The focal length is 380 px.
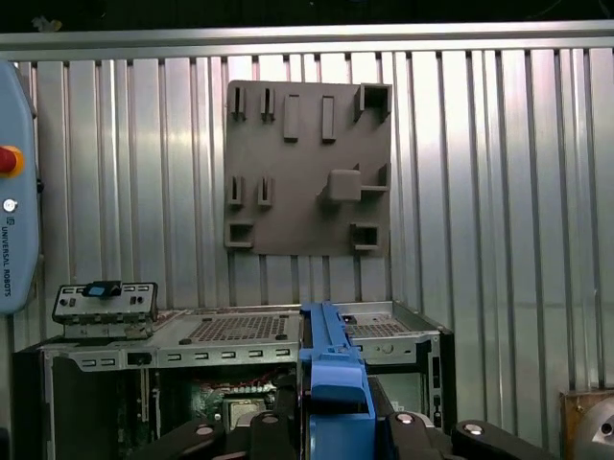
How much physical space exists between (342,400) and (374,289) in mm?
373

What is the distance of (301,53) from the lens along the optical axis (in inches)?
19.02

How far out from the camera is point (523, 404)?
492mm

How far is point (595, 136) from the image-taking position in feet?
1.635

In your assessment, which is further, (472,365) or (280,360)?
(472,365)

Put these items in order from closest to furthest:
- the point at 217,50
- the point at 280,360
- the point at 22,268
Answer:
the point at 280,360 < the point at 22,268 < the point at 217,50

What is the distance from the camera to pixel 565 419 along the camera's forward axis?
1.584 feet

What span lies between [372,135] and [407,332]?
250 mm

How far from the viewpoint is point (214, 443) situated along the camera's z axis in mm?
97

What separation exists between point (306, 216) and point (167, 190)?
0.178 metres

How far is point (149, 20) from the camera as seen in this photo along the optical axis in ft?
4.185

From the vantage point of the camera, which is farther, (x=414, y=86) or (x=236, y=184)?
(x=414, y=86)

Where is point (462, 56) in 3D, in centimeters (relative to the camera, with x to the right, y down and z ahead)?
(20.3, -23.4, 49.1)

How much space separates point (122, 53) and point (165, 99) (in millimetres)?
79

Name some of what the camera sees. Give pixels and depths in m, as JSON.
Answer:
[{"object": "pendant", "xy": [16, 192], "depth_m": 0.426}]

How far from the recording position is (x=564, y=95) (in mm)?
497

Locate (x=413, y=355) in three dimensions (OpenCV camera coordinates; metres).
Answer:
(0.088, 0.100, 0.313)

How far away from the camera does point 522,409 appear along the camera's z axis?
1.614 ft
